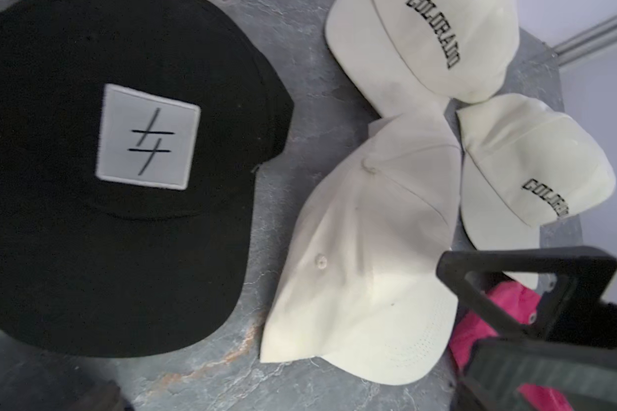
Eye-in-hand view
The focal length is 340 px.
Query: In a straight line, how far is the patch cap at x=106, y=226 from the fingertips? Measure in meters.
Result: The gap is 0.160 m.
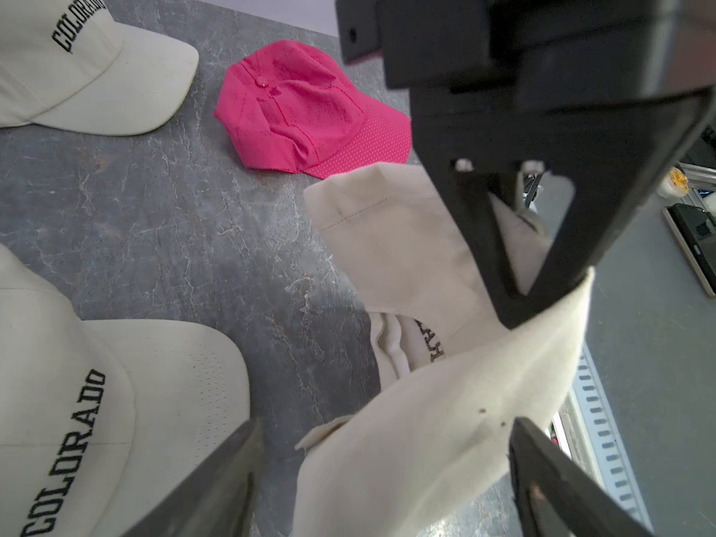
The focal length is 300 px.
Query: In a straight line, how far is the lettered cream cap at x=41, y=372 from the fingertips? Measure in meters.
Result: The gap is 0.196 m.
